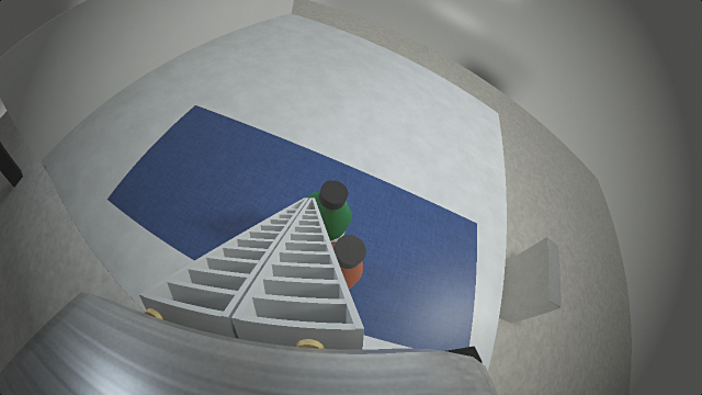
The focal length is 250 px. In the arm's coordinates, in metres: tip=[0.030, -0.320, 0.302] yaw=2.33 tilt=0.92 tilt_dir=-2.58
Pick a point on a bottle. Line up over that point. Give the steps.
Bottle: at (332, 209)
Spot straight below the gripper: (290, 289)
Error right in the image: about 0.031 m
Error up in the image: about 0.060 m
Image right, in the arm's axes = (cos(yaw), sin(yaw)) = (cos(2.33), sin(2.33)) = (-0.688, 0.725)
Image up, in the arm's axes = (-sin(yaw), cos(yaw)) = (-0.725, -0.688)
Move = error right * image right + error up * image up = 0.031 * (-0.688, 0.725) + 0.060 * (-0.725, -0.688) = (-0.065, -0.019) m
Goal = tip + move = (0.030, -0.320) + (-0.065, -0.019) = (-0.035, -0.339) m
Distance to move = sqrt((-0.065)^2 + (-0.019)^2) = 0.068 m
Lined up already (within 0.02 m)? 0.068 >= 0.02, so no
